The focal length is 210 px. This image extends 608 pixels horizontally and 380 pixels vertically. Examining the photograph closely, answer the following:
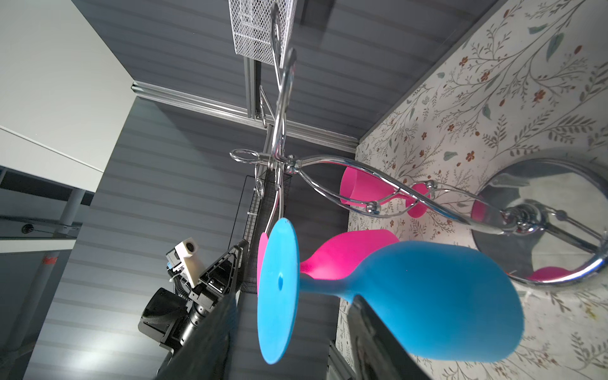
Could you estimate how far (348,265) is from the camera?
23.3cm

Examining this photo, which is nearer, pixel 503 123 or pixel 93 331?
pixel 503 123

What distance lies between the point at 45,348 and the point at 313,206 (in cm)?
94.9

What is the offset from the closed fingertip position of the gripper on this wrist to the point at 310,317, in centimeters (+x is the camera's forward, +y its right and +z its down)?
(69.1, 6.7, 40.8)

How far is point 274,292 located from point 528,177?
1.099 feet

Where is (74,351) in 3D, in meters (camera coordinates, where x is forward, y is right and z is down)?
(0.655, -0.671, 0.482)

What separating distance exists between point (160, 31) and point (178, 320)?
0.695 meters

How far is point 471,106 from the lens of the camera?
385 millimetres

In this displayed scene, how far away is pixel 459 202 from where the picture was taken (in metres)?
0.370

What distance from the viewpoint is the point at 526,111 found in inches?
11.62

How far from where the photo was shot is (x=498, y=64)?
1.140 feet

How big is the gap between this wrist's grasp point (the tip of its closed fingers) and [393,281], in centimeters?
8.3

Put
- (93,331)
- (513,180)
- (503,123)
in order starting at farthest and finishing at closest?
(93,331), (503,123), (513,180)

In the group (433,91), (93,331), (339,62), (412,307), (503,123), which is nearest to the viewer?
(412,307)

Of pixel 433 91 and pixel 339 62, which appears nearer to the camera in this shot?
pixel 433 91

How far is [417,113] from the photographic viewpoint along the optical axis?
534 mm

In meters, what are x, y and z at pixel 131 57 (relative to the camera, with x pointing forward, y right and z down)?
(0.730, -0.551, -0.410)

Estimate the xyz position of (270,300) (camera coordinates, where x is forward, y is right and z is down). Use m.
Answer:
(0.136, -0.014, 0.069)

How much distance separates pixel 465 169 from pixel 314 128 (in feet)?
2.047

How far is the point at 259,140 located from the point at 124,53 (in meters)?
0.522

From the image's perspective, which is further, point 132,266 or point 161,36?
point 132,266

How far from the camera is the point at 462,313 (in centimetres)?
13.3

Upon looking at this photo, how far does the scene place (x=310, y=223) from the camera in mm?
861

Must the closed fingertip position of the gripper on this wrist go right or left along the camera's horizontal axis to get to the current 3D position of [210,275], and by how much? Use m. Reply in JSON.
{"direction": "left", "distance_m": 0.141}

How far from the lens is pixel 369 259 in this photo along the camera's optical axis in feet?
0.526

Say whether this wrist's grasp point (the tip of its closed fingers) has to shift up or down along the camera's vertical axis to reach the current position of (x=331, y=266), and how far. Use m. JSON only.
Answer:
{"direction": "down", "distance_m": 0.035}

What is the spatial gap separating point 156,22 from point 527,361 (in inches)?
36.77
